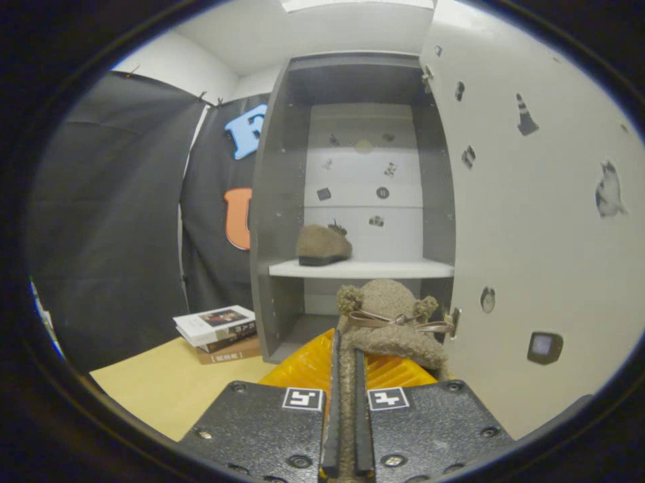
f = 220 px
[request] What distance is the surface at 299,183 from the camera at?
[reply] It's about 60.8 centimeters away.
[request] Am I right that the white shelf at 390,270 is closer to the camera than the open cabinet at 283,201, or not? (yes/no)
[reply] Yes.
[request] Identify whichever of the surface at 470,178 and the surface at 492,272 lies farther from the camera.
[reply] The surface at 470,178, by depth.
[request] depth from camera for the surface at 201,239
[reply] Looks like 98.1 centimeters.
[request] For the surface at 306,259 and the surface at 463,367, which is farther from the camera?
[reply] Farther: the surface at 306,259
